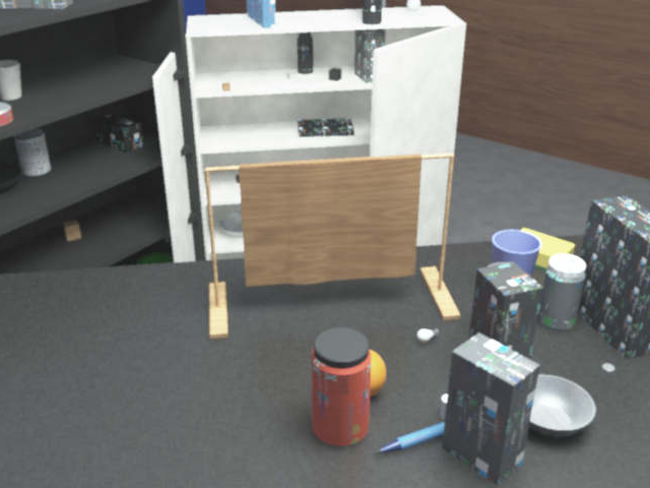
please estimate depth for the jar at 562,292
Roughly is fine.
1245 mm

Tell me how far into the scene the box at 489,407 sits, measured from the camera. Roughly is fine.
950 mm

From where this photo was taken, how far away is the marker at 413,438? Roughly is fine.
1043 mm

